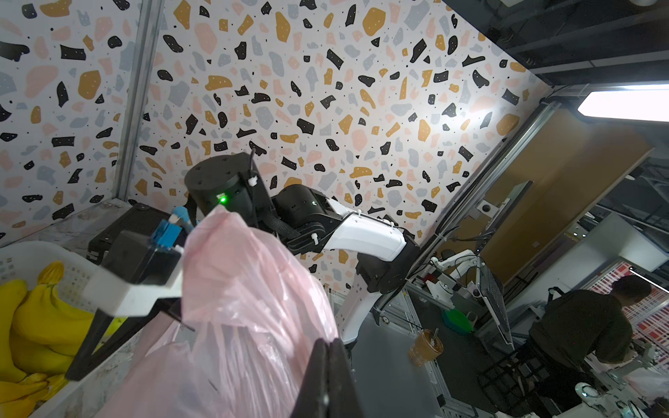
More than 30 cm between the camera and the point at (141, 108)?

Yes.

Estimate how far from the lens the point at (551, 71) is. In cm, please.

67.5

How far does the point at (316, 92) lie from the point of view of this shot, in cm?

69.1

How much is the distance from the point at (158, 263) to the point at (316, 92), in cm?

65.6

